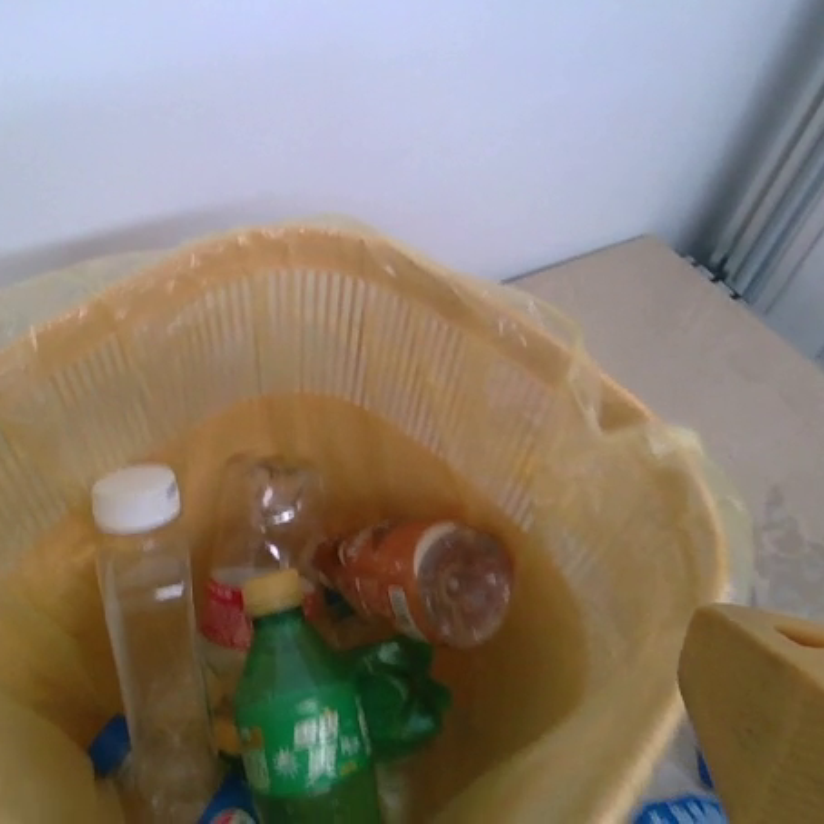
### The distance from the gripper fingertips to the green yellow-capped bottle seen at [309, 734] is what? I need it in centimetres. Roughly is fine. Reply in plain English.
About 25 cm from the green yellow-capped bottle seen at [309, 734].

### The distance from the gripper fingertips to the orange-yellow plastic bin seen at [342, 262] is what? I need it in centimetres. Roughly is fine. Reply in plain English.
About 24 cm from the orange-yellow plastic bin seen at [342, 262].

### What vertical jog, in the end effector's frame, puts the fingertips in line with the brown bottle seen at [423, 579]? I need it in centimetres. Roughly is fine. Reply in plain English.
The gripper's vertical error to the brown bottle seen at [423, 579], expressed in its own frame, is 15 cm down.

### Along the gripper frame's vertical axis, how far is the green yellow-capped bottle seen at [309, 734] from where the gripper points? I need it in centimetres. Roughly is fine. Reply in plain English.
In the gripper's frame, the vertical correction needed to align with the green yellow-capped bottle seen at [309, 734] is 20 cm down.

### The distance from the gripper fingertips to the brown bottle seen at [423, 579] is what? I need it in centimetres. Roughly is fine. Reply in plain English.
About 25 cm from the brown bottle seen at [423, 579].

